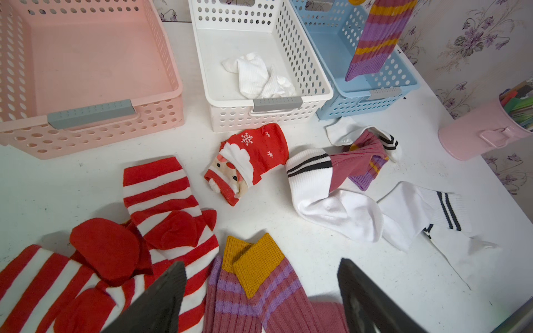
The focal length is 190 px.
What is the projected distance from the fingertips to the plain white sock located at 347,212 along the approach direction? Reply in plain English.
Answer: 16.6 cm or so.
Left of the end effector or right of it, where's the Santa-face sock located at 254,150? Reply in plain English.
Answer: Going by the photo, left.
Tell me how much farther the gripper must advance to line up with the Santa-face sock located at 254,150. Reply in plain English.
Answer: 23.2 cm or so.
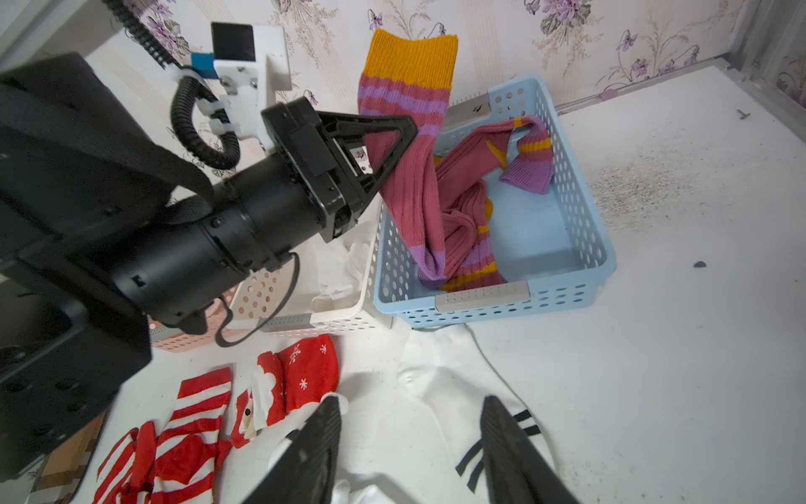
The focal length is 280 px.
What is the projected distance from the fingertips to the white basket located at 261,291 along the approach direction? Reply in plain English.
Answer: 28.1 cm or so.
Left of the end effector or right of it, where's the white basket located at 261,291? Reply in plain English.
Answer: Going by the photo, left.
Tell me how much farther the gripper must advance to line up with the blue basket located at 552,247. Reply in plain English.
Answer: 23.1 cm or so.
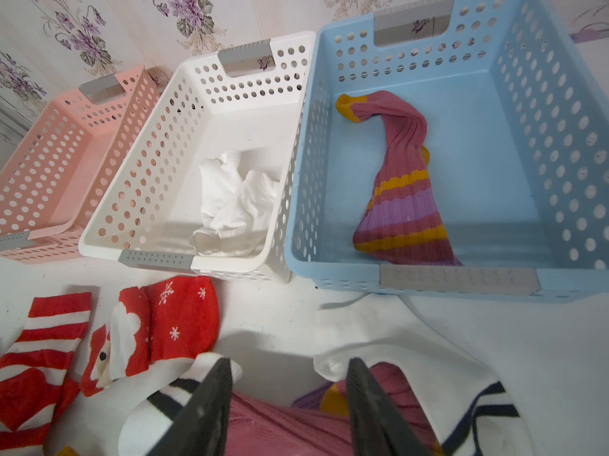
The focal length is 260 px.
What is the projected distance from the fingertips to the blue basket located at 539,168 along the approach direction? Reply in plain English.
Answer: 16.2 cm or so.
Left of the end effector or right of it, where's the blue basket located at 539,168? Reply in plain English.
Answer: Going by the photo, right.
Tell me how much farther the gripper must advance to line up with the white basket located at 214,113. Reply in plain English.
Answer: 40.8 cm or so.
